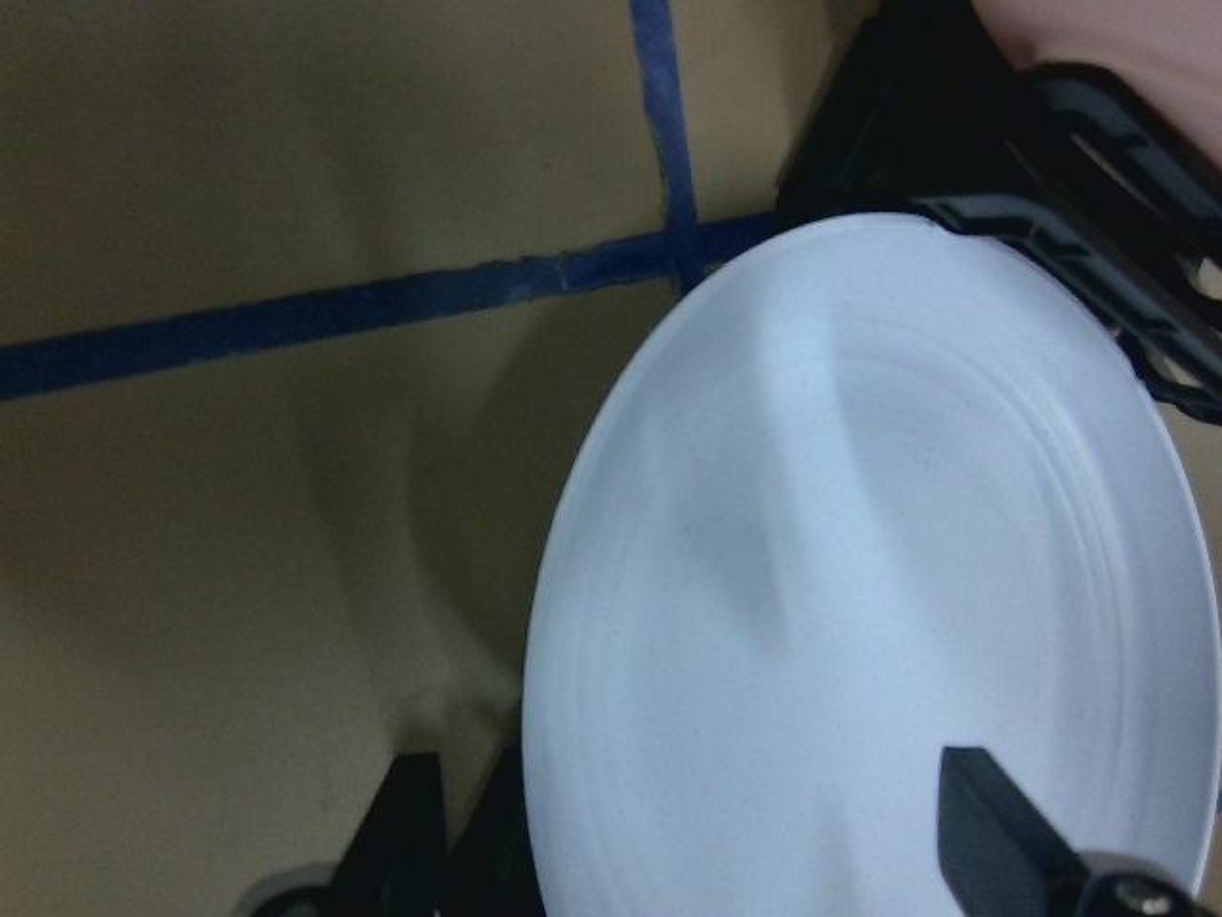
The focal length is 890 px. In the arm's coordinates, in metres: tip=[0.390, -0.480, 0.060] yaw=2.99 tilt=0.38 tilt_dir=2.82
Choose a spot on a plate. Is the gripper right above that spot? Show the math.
Plate: at (875, 524)
Where the gripper would land: (634, 722)
Offset right in the picture ≈ 0.068 m
Offset up in the picture ≈ 0.033 m
Picture right, in the arm's axes = (cos(yaw), sin(yaw)) = (cos(2.99), sin(2.99)) = (-0.989, 0.151)
Picture up, in the arm's axes = (-sin(yaw), cos(yaw)) = (-0.151, -0.989)
Move = offset right × picture right + offset up × picture up = 0.068 × (-0.989, 0.151) + 0.033 × (-0.151, -0.989) = (-0.072, -0.022) m
Target = tip + move = (0.390, -0.480) + (-0.072, -0.022) = (0.318, -0.502) m
Length of the move = √((-0.072)² + (-0.022)²) = 0.075 m
Lined up (within 0.02 m)? 0.075 ≥ 0.02, so no
